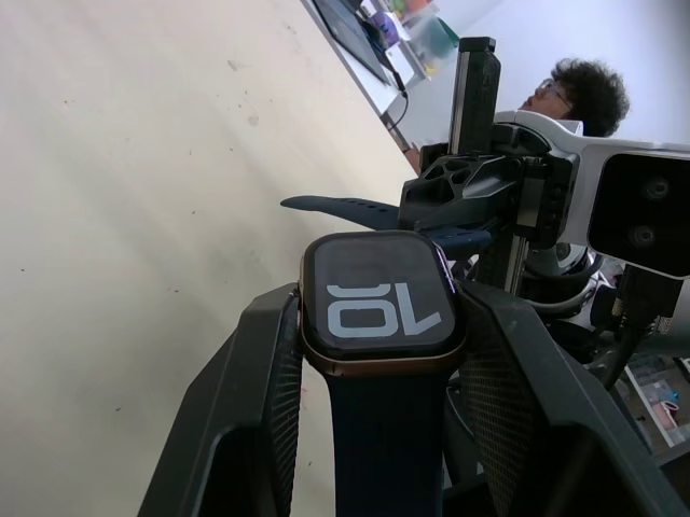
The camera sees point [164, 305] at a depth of 6 inches.
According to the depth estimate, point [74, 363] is 5 inches from the camera.
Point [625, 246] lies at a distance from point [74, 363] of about 7 inches.
